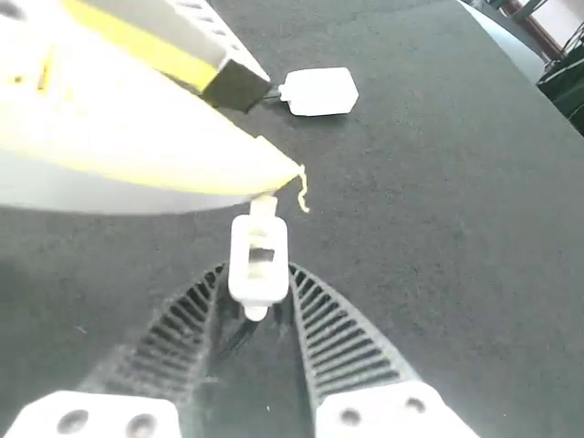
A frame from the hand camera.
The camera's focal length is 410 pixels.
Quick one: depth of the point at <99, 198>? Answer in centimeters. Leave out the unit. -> 7.1
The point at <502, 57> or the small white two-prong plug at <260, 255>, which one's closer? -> small white two-prong plug at <260, 255>
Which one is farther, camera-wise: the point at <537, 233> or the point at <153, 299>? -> point at <537, 233>
